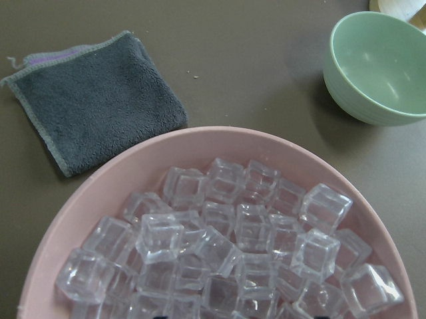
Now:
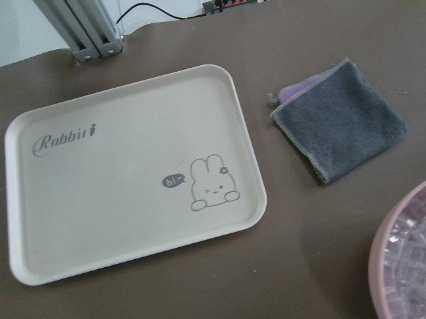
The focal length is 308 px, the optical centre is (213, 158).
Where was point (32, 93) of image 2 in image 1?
out of view
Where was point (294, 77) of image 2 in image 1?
[60, 46]
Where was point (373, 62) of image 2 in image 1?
[163, 41]
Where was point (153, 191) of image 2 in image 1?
out of view
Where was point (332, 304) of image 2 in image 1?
out of view
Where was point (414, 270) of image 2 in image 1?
[129, 295]
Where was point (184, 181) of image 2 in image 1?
out of view
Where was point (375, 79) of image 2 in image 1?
[162, 59]
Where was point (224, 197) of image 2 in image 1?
out of view
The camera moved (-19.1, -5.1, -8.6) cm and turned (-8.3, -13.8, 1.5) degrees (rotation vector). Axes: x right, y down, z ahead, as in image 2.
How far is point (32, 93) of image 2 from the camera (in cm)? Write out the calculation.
Same point in image 1: out of view, so can't triangulate
Estimated depth ≈ 43.1 cm
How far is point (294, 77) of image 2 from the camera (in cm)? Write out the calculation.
Same point in image 1: (60, 46)
Lens distortion: small
Without the rotation = (60, 46) rotated by (8.3, 13.8, -1.5) degrees = (135, 8)
Parallax in x = 135 - 294 = -159 px
Pixels from centre = 135 - 213 = -78 px
Depth = (focal length · move right - pixels from centre · move ahead) / parallax = (308 · (-19.1) - (-78) · (-8.6)) / (-159) = (-5882.8 - 670.8) / (-159) = -6553.6 / (-159) = 41.2 cm
